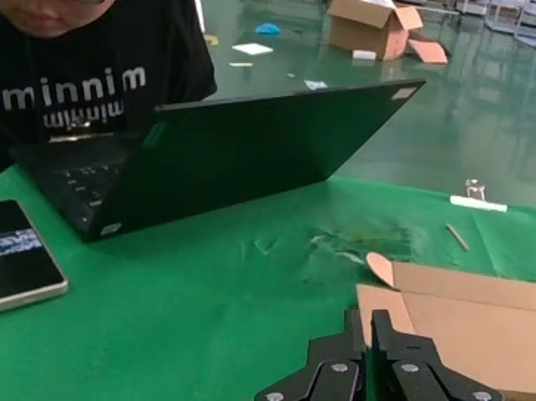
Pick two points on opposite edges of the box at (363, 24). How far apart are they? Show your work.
Actual span ≈ 58.7 cm
Opposite edges: (331, 17), (407, 35)
Span in pixels = √((407 − 331)² + (35 − 17)²) = 78 px
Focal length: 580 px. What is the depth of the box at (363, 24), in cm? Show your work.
Depth = focal length × actual span ÷ span in pixels = 580 × 58.7 ÷ 78 = 436.5 cm
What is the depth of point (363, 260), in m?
0.604
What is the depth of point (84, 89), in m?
0.692
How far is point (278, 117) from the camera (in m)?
0.549
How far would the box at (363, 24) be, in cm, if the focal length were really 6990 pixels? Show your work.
Depth = focal length × actual span ÷ span in pixels = 6990 × 58.7 ÷ 78 = 5260.4 cm
